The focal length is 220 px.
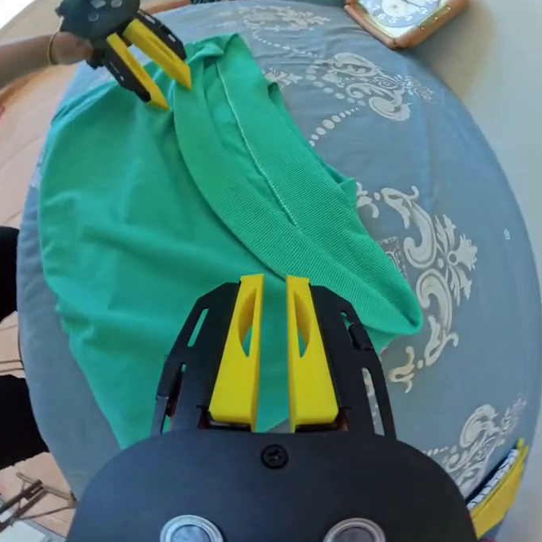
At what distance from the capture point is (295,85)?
0.34 m

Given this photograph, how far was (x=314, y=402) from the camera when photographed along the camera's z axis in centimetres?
6.0

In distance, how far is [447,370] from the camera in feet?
0.84

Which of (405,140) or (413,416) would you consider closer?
(413,416)

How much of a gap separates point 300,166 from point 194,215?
0.15 metres

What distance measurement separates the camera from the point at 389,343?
258 mm

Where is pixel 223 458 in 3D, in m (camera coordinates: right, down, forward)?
(-0.012, 0.045, 0.041)

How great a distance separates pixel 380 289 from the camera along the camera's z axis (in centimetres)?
25.1

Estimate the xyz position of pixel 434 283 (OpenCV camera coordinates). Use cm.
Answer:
(24.3, 1.6, 27.9)

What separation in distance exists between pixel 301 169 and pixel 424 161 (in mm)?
251

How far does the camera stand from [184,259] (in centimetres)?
22.2

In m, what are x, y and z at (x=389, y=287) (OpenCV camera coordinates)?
(0.144, 0.019, 0.248)

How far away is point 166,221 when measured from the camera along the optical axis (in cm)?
23.3

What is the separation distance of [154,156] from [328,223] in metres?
0.24

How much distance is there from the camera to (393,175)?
310 mm

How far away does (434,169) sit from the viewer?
0.32 meters

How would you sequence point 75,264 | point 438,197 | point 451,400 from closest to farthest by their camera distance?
point 75,264
point 451,400
point 438,197

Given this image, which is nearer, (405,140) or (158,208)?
(158,208)

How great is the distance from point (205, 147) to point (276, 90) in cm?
17.7

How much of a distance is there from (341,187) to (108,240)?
0.931 feet

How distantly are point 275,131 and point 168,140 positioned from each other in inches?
5.91

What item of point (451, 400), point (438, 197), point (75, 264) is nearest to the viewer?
point (75, 264)

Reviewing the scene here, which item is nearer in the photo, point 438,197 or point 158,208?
point 158,208
